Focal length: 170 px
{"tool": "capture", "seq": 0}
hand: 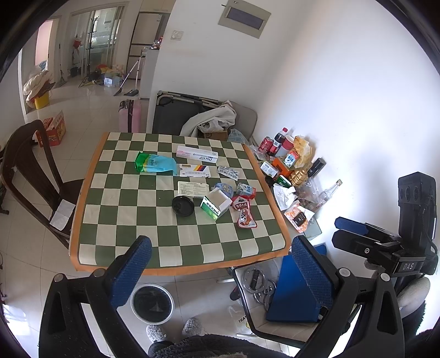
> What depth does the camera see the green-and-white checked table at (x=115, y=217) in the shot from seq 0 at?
502mm.
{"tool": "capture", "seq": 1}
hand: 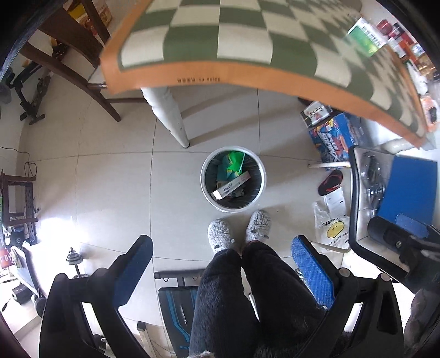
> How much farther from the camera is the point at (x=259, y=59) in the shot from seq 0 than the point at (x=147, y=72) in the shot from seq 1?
972mm.
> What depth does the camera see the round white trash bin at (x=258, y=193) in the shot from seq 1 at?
621mm.
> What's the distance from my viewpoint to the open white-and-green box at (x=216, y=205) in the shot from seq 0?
607mm.
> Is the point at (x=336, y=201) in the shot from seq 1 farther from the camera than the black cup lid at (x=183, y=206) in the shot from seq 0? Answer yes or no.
Yes.
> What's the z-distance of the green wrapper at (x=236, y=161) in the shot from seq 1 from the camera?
607mm.
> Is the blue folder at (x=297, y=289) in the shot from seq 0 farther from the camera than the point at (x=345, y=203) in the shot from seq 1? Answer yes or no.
No.
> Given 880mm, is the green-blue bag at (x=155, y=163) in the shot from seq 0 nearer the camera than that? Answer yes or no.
Yes.
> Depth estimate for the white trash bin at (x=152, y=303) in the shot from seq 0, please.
822mm.
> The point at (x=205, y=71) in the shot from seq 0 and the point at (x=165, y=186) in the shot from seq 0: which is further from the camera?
The point at (x=205, y=71) in the shot from seq 0.
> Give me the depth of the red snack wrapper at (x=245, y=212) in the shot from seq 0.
720mm.
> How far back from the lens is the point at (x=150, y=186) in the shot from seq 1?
850mm.
